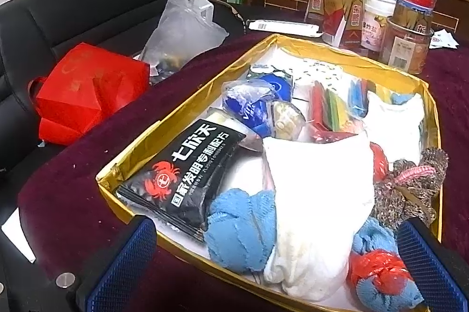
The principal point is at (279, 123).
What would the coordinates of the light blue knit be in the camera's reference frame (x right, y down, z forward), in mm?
(-20, 55, 160)
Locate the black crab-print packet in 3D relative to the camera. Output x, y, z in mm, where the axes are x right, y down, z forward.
(-62, 27, 196)
